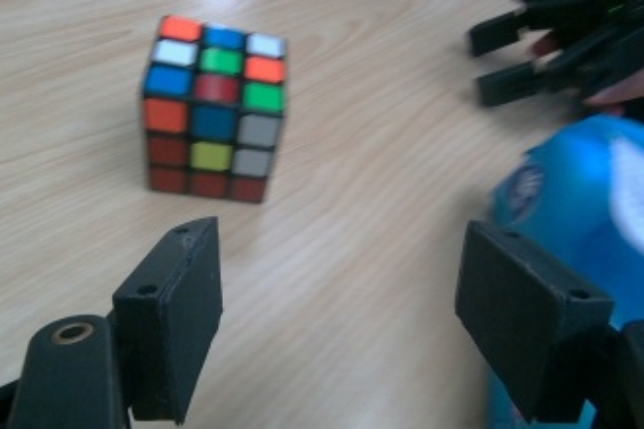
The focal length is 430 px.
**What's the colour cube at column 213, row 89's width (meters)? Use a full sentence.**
Side to side, the width of the colour cube at column 213, row 89 is about 0.05m.

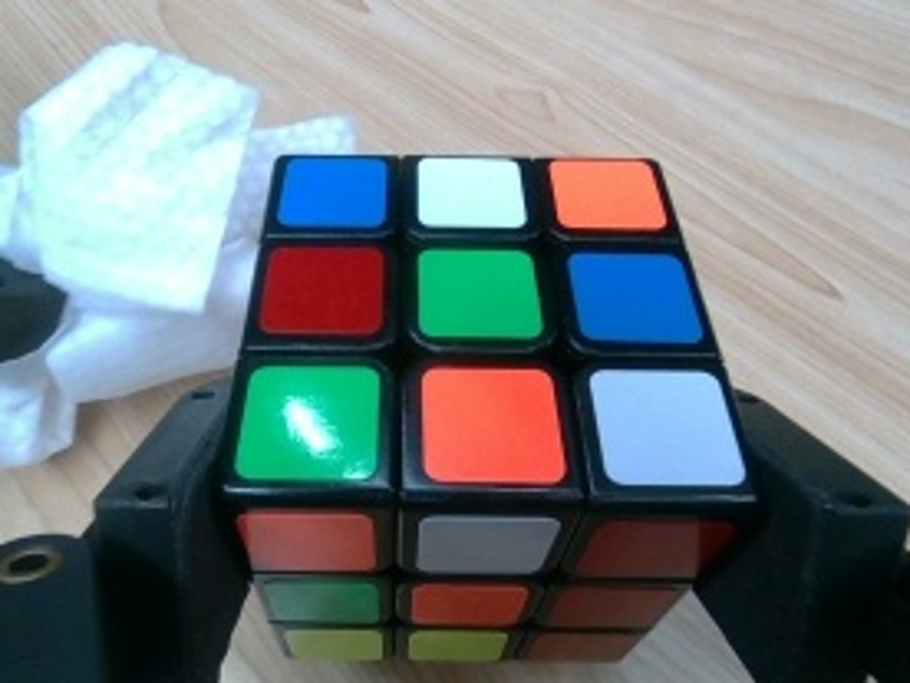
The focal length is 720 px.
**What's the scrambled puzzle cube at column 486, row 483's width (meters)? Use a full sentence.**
Side to side, the width of the scrambled puzzle cube at column 486, row 483 is about 0.05m.

